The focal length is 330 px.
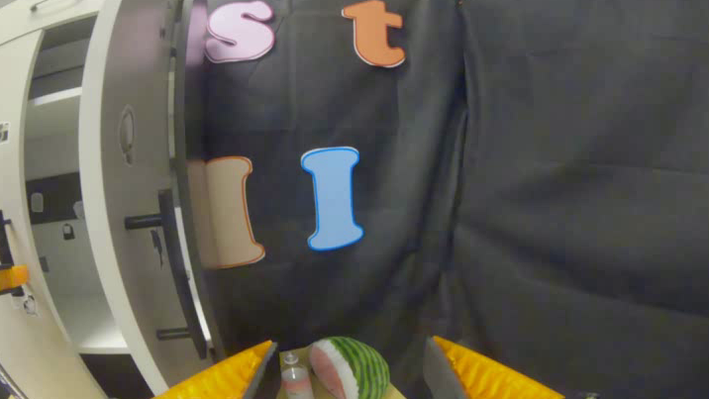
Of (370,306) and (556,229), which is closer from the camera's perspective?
(556,229)

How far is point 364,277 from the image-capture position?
34.48 inches

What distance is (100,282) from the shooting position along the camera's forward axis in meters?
0.536

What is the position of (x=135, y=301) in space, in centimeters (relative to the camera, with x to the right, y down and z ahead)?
(-14.1, 7.3, 16.0)

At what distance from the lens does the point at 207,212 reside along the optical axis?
0.633 meters

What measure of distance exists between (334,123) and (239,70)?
1.000 feet

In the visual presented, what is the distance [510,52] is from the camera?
704 mm

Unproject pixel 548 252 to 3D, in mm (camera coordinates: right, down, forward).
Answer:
(449, 134, 631)

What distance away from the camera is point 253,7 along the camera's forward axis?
736 millimetres

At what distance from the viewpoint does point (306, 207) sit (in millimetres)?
817

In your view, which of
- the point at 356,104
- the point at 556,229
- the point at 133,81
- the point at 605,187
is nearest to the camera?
the point at 133,81

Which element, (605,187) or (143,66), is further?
(605,187)

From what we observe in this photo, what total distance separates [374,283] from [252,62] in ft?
2.559

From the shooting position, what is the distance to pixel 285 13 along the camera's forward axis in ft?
2.483

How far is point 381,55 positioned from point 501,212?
0.588 metres

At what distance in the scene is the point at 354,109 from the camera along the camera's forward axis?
2.715 ft

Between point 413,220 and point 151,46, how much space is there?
0.772 meters
